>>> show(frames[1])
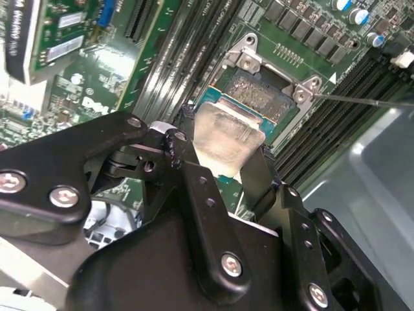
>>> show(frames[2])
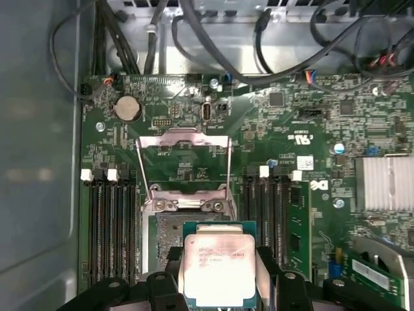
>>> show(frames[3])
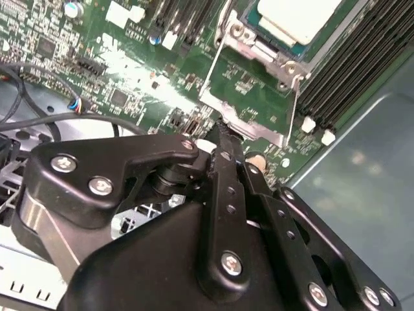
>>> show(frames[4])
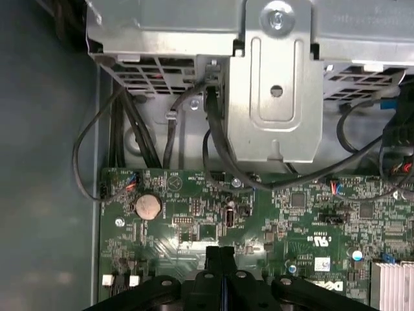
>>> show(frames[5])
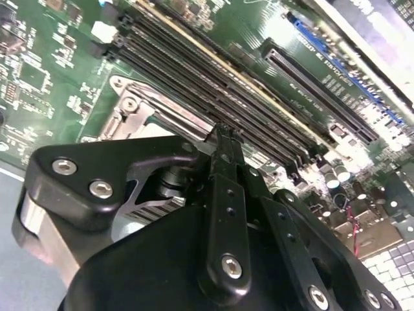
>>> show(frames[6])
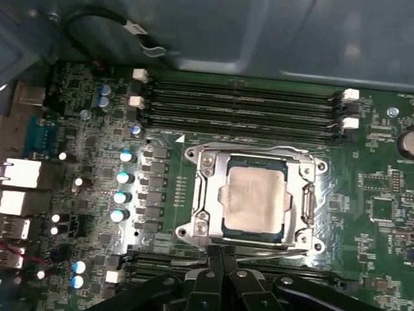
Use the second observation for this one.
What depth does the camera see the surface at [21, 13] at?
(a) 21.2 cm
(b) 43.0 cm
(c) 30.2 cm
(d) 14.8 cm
d
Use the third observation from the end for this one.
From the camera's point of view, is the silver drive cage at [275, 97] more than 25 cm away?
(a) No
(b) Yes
a
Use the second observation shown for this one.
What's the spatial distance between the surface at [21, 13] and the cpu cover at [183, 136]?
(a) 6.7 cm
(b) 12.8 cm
b
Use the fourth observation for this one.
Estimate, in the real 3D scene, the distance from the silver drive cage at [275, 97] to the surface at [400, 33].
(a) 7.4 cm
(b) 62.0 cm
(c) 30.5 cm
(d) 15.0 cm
a
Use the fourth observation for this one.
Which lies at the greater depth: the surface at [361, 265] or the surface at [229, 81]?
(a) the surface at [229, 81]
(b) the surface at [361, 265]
b
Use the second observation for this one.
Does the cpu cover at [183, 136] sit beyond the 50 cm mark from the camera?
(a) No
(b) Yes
a
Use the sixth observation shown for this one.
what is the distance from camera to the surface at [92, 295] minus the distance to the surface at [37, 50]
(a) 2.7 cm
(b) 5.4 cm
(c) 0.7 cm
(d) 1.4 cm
a
